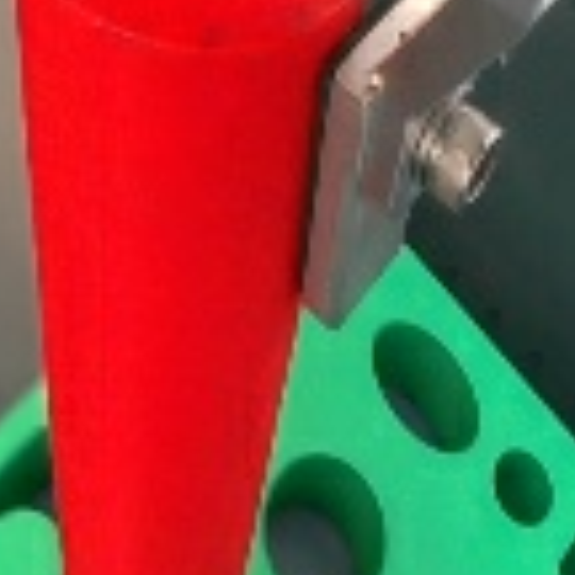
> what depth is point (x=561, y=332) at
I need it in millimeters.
427 millimeters
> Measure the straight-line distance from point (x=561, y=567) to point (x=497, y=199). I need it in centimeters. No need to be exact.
13 centimeters
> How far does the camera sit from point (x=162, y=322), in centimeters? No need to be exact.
14 centimeters
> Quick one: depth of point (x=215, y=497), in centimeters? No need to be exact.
17 centimeters
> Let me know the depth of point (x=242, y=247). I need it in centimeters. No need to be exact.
13 centimeters
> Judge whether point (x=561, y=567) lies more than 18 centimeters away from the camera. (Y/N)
Y
